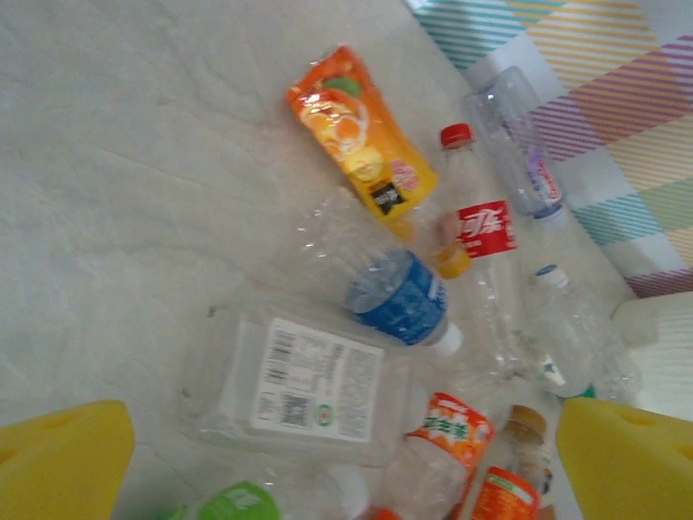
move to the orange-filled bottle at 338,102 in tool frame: 2mm left, 42mm up, 249mm forward.
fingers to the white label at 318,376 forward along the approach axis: 131mm.
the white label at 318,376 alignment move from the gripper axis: 13mm left, 101mm down.
